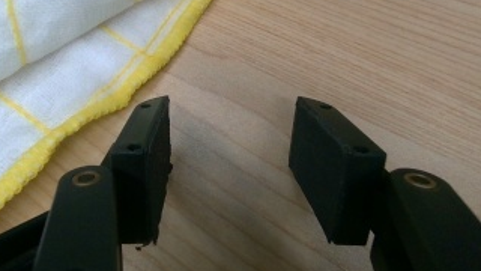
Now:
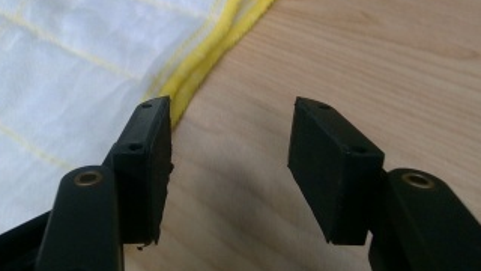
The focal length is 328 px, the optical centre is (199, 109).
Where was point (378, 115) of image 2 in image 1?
[395, 39]
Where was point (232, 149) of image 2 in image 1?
[238, 74]
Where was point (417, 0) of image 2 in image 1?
out of view
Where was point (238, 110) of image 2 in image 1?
[245, 36]
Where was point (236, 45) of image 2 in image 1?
out of view
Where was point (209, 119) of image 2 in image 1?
[215, 45]
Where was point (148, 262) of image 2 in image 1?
hidden
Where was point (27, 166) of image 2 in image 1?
[24, 91]
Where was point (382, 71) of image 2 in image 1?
out of view
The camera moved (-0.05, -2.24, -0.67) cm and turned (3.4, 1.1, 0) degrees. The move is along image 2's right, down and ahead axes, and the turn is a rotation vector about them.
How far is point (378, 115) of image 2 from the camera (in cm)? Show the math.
Match in image 1: (395, 39)
Lens distortion: small
Corrected for the turn = (395, 39) rotated by (-3.4, -1.1, 0) degrees = (385, 60)
Disparity in y = 60 - 115 = -55 px
Pixels from centre = 60 - 109 = -49 px
Depth = (focal length × move down - pixels from centre × move ahead) / disparity = (328 × (-2.24) - (-49) × (-0.67)) / (-55) = (-734.72 - 32.83) / (-55) = -767.55 / (-55) = 14.0 cm
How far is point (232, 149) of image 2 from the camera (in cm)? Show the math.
Match in image 1: (238, 74)
Lens distortion: small
Corrected for the turn = (238, 74) rotated by (-3.4, -1.1, 0) degrees = (231, 94)
Disparity in y = 94 - 149 = -55 px
Pixels from centre = 94 - 109 = -15 px
Depth = (focal length × move down - pixels from centre × move ahead) / disparity = (328 × (-2.24) - (-15) × (-0.67)) / (-55) = (-734.72 - 10.05) / (-55) = -744.77 / (-55) = 13.5 cm
